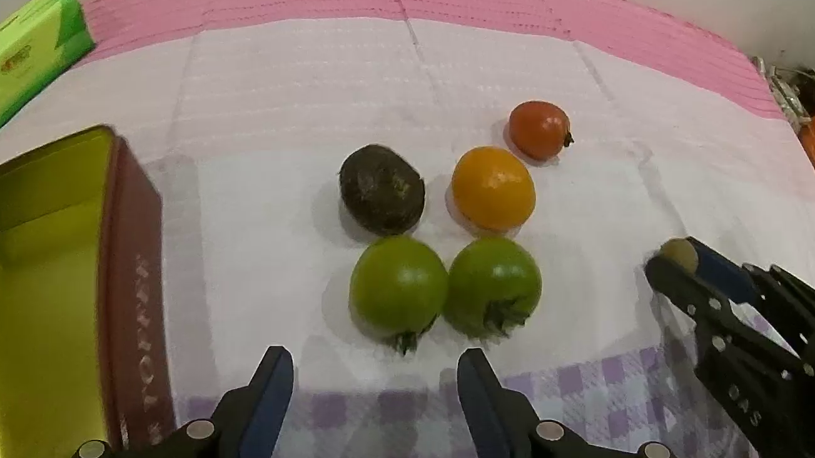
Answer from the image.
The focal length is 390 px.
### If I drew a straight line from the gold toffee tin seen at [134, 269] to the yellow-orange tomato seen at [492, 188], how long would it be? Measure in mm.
Somewhere around 146 mm.

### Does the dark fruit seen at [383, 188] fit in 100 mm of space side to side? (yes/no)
yes

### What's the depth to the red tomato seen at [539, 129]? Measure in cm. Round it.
18 cm, roughly.

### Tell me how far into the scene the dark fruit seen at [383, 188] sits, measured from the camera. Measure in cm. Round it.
It's 15 cm away.

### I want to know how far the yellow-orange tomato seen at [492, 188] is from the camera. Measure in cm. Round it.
That's 15 cm.

